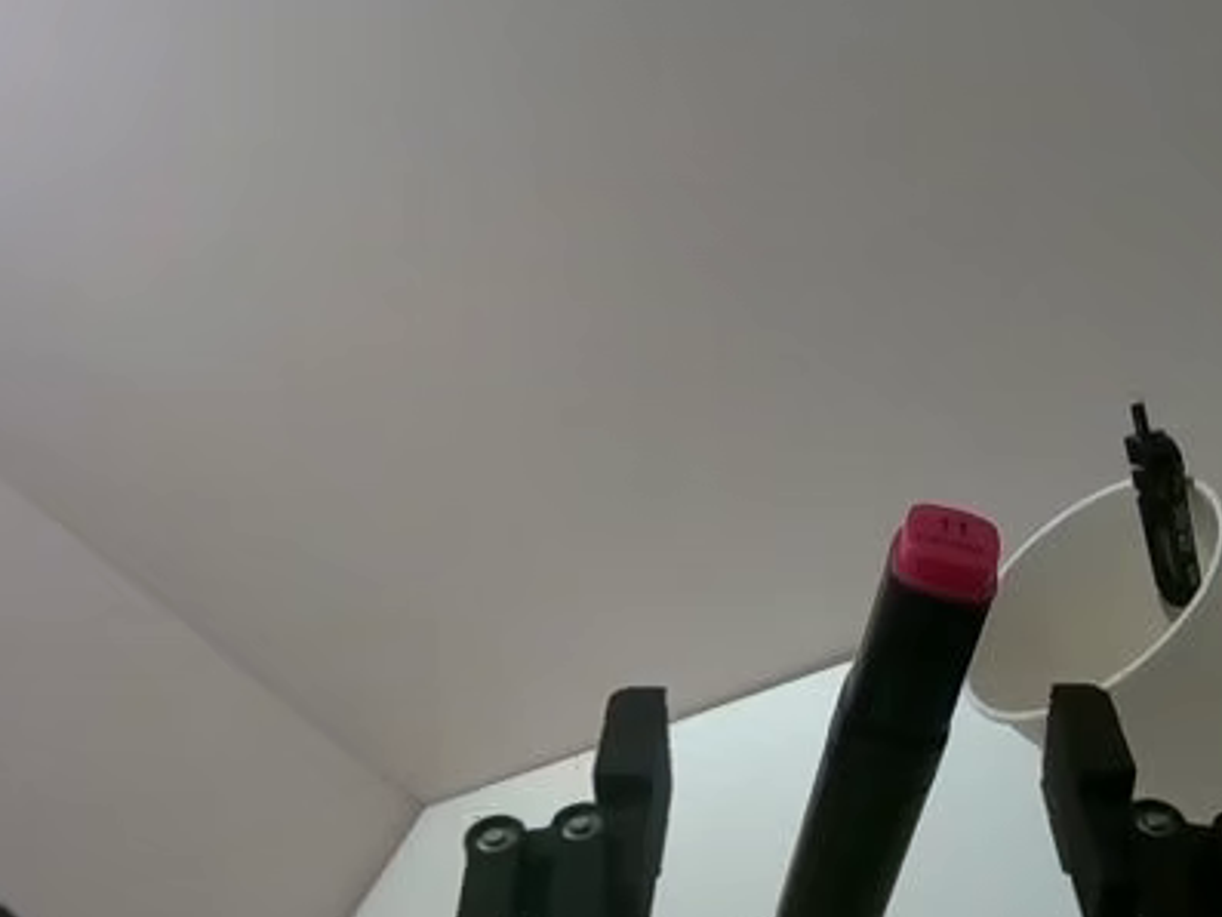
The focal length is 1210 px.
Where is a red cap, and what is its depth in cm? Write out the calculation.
Location: (943, 549)
Edges: (893, 542), (999, 563)
Size in the image = sqrt((999 - 893)**2 + (563 - 542)**2) = 108 px
Actual size ~ 1.3 cm
Depth = focal length * actual size / size in the image = 1210 * 1.3 / 108 = 14.6 cm
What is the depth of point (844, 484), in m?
0.584
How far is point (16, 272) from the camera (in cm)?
71.3
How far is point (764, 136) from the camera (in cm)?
46.8
